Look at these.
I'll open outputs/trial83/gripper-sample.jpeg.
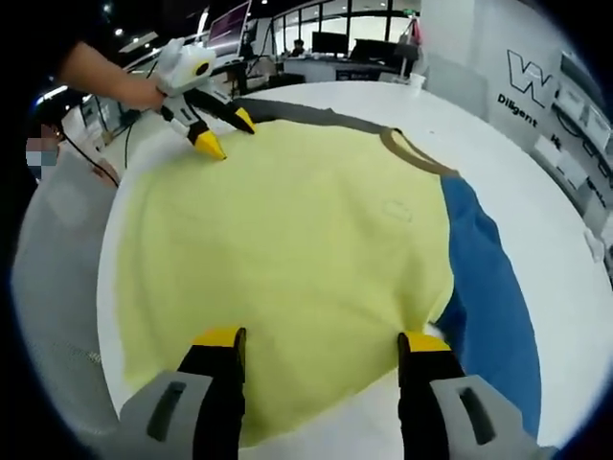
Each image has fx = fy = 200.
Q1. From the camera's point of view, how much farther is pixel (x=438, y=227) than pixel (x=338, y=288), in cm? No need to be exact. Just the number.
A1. 3

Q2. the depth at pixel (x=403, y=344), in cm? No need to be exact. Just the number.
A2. 9

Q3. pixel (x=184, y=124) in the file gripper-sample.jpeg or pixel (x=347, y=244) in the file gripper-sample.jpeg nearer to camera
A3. pixel (x=347, y=244) in the file gripper-sample.jpeg

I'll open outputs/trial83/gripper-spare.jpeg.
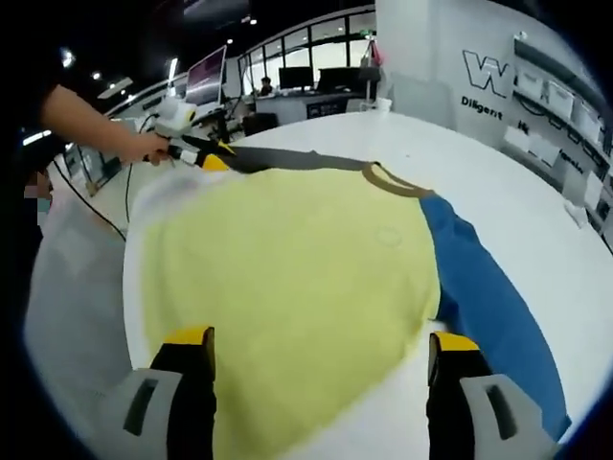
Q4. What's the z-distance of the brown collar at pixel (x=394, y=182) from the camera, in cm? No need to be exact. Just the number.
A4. 30

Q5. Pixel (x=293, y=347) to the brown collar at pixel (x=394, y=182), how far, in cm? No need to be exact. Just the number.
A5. 28

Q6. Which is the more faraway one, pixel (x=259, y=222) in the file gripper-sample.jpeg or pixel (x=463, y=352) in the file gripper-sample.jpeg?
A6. pixel (x=259, y=222) in the file gripper-sample.jpeg

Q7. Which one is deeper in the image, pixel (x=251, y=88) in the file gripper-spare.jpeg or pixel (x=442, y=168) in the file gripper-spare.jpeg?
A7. pixel (x=251, y=88) in the file gripper-spare.jpeg

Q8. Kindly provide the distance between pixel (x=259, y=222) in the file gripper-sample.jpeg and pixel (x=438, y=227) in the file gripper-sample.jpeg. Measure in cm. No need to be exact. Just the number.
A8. 16

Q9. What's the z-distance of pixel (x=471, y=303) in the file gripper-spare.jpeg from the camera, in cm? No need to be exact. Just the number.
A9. 15

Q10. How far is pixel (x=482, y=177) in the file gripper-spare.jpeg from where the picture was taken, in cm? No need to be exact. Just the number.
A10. 35

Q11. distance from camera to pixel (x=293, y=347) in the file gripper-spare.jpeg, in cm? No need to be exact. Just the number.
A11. 14

